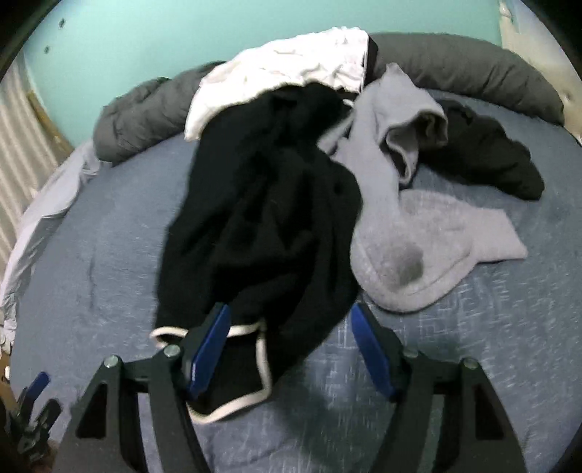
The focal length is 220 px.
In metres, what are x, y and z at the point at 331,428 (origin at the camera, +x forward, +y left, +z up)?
(0.122, -0.031, -0.131)

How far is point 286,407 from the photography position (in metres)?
0.140

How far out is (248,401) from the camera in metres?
0.129

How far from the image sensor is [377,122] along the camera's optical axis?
0.223 meters

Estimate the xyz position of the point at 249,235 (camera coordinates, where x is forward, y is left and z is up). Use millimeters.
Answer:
(157, 29, 10)

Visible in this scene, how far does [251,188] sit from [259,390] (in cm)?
15.6

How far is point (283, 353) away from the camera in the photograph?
0.155 m

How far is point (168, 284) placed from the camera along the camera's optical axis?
16.0cm

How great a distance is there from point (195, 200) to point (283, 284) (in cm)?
10.9

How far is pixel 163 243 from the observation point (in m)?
0.281

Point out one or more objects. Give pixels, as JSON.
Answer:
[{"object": "crumpled black white-trimmed garment", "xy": [262, 218]}]

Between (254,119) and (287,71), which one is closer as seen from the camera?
(254,119)

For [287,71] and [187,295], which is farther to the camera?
[287,71]

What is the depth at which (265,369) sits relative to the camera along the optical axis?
0.467 feet

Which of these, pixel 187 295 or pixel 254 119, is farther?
pixel 254 119

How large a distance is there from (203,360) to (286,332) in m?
0.091

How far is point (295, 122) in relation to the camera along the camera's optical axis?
0.752 feet

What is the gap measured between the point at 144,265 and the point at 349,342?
0.909 feet
